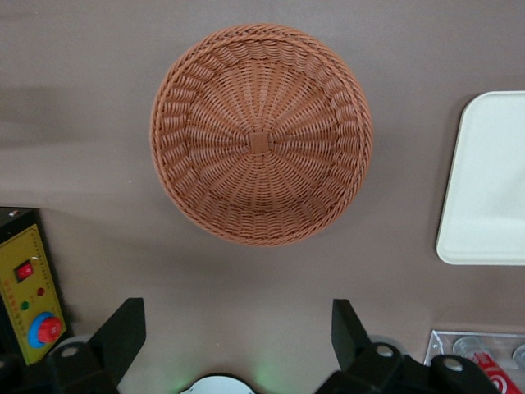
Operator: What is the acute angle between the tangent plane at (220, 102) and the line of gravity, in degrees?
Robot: 87°.
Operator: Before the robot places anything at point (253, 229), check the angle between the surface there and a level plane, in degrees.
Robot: 58°.
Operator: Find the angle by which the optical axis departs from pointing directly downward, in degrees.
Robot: 22°.
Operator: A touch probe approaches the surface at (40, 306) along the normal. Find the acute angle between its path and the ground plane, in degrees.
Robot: 0°.
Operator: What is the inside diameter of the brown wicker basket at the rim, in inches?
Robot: 10.7 inches.
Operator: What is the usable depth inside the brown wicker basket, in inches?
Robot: 2.0 inches.
